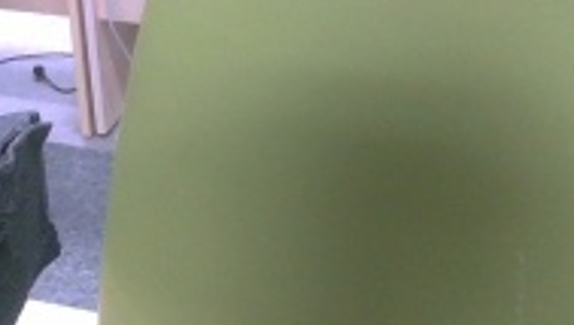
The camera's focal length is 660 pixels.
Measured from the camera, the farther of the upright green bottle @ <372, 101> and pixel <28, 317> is pixel <28, 317>.
